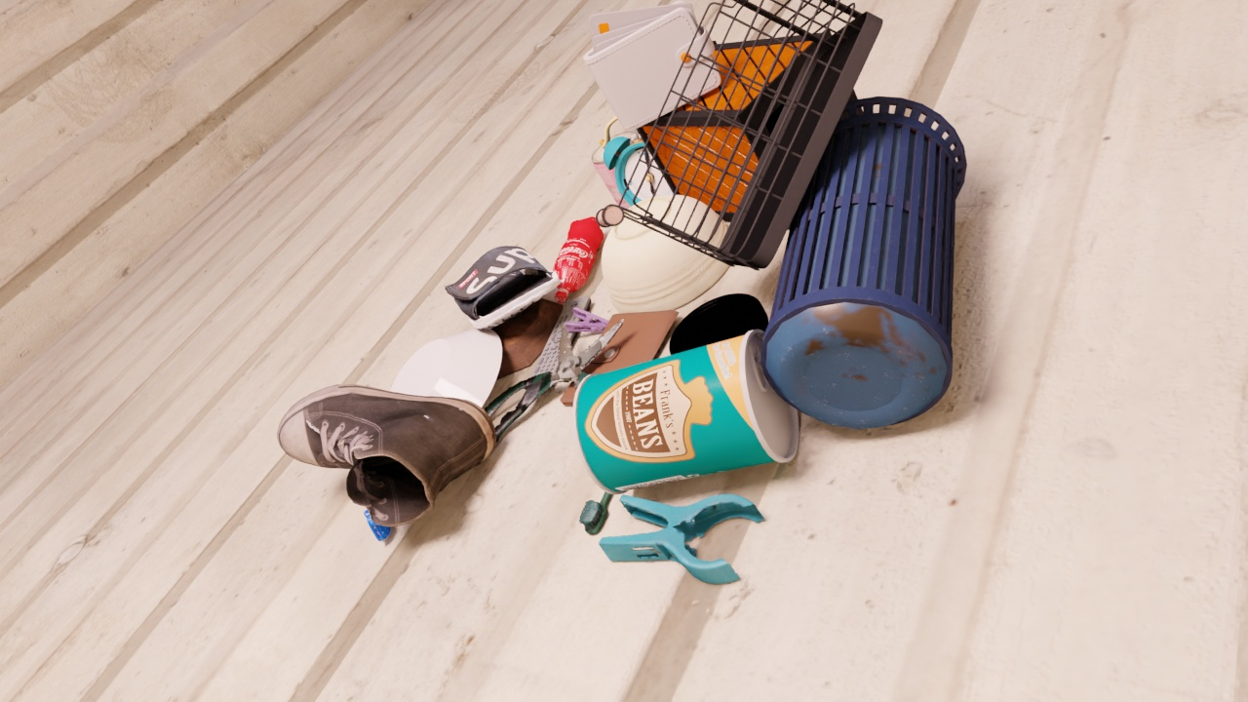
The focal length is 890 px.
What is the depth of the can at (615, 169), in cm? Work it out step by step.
Opposite edges: (611, 123), (633, 204)
True span across the view ≈ 10.5 cm
Apparent span = √((633 - 611)² + (204 - 123)²) = 84 px
Distance from the camera = focal length · true span / apparent span = 890 · 10.5 / 84 = 111.2 cm
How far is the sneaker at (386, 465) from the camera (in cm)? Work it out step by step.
Opposite edges: (279, 444), (495, 444)
True span across the view ≈ 20.5 cm
Apparent span = 495 - 279 = 216 px
Distance from the camera = focal length · true span / apparent span = 890 · 20.5 / 216 = 84.5 cm
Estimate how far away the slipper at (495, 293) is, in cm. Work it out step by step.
Opposite edges: (458, 307), (541, 263)
True span across the view ≈ 10.9 cm
Apparent span = √((541 - 458)² + (307 - 263)²) = 94 px
Distance from the camera = focal length · true span / apparent span = 890 · 10.9 / 94 = 103.2 cm
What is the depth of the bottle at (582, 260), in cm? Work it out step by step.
Opposite edges: (593, 216), (559, 302)
True span across the view ≈ 10.7 cm
Apparent span = √((593 - 559)² + (302 - 216)²) = 92 px
Distance from the camera = focal length · true span / apparent span = 890 · 10.7 / 92 = 103.5 cm
